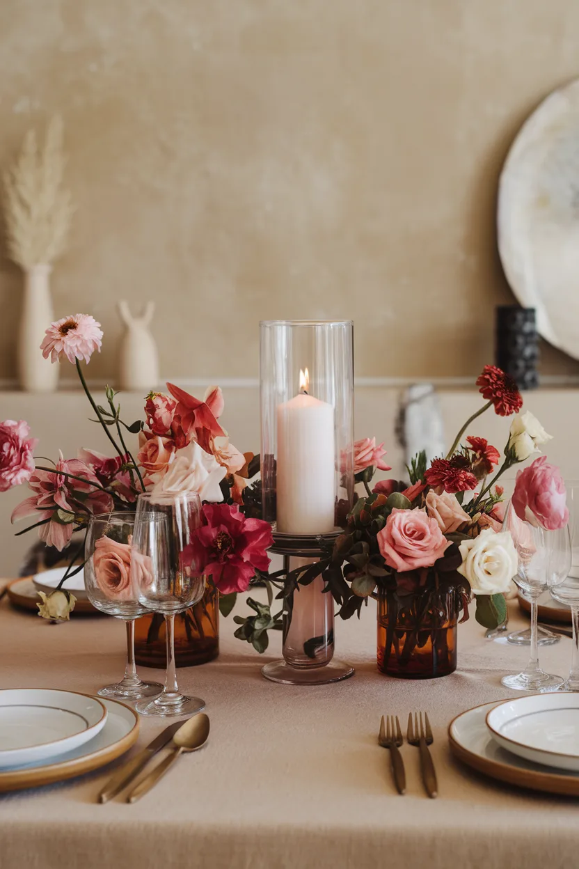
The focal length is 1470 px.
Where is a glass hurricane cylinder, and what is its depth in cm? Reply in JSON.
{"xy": [306, 477], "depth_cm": 152.3}
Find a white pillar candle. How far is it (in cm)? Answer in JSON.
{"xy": [305, 466], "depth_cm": 152.6}
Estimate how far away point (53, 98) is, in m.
2.98
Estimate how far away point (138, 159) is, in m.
2.98
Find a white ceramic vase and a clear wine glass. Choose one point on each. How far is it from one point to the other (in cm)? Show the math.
White ceramic vase: pixel (35, 333), depth ~ 290.9 cm
Clear wine glass: pixel (168, 581), depth ~ 137.1 cm
Offset in the image plane ~ 51.5 cm
Depth offset = 290.9 - 137.1 = 153.8 cm
Straight-line distance = sqrt(offset in the image plane**2 + depth offset**2) = sqrt(51.5**2 + 153.8**2) = 162.2 cm
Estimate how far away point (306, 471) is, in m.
1.52
